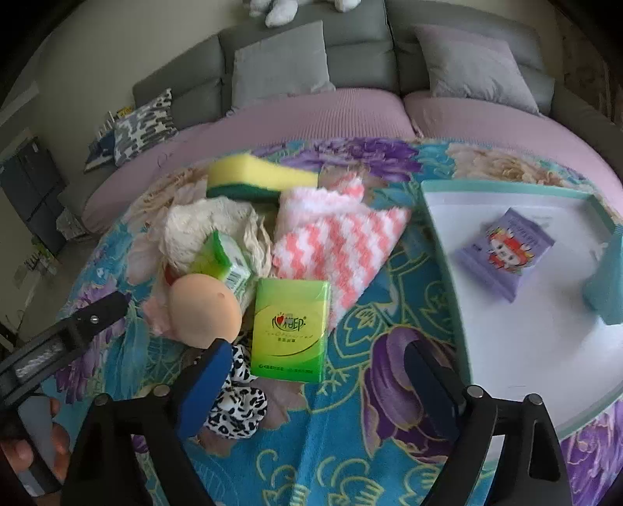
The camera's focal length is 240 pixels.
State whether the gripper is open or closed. The gripper is open.
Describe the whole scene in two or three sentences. A table covered with a bright floral cloth holds a pile of cloths, a sponge and small packets, next to a white tray with a teal rim. A small purple packet lies in the tray. Behind the table is a grey sofa with pink seat covers and several cushions.
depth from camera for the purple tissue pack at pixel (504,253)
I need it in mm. 151 millimeters.
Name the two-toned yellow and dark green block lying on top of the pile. A scrubbing sponge
